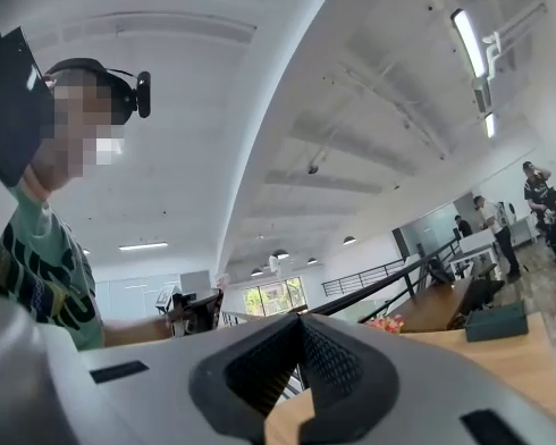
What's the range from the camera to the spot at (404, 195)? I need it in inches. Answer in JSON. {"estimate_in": 208.2}
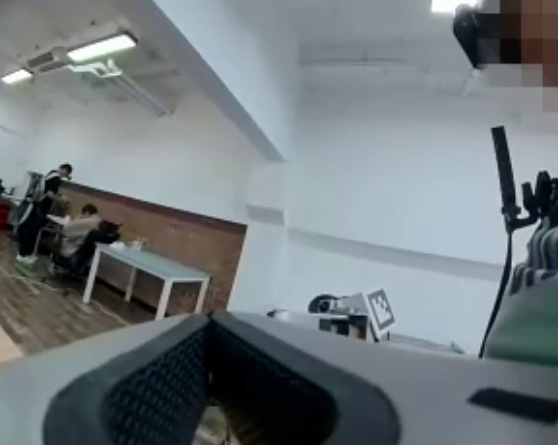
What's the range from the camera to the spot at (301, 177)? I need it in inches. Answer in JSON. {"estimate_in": 122.5}
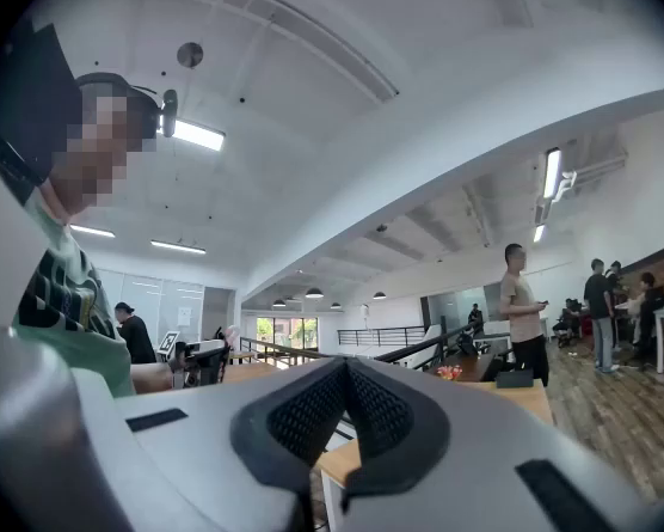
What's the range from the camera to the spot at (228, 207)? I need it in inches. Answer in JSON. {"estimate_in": 142.4}
